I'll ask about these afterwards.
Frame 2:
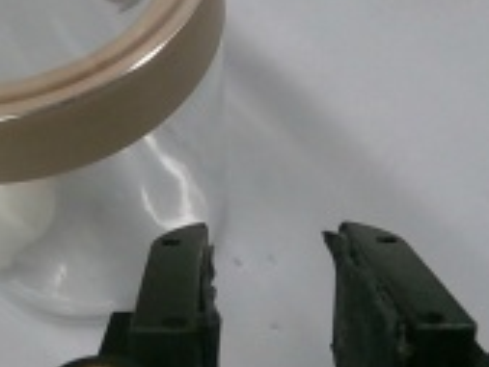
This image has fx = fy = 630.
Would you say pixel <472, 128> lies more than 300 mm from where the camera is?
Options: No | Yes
No
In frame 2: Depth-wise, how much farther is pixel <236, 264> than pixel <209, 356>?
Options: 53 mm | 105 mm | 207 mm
105 mm
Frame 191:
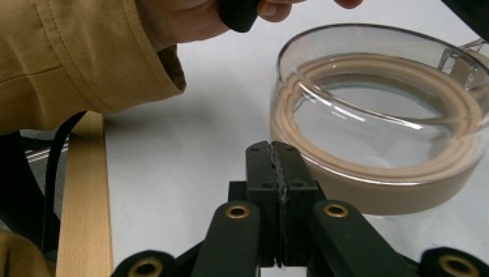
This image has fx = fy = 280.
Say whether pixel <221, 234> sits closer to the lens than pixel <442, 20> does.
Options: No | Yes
Yes
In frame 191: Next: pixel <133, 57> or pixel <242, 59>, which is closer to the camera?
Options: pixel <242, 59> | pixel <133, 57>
pixel <133, 57>
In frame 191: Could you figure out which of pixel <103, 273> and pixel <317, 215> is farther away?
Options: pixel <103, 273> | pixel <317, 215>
pixel <103, 273>
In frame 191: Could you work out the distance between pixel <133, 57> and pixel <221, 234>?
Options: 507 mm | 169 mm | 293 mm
169 mm
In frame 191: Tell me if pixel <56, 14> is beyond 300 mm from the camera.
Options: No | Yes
No
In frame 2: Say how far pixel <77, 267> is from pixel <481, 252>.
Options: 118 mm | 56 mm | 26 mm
118 mm
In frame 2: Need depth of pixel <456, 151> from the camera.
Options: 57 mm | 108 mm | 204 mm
204 mm
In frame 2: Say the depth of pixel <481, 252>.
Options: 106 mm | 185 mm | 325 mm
185 mm
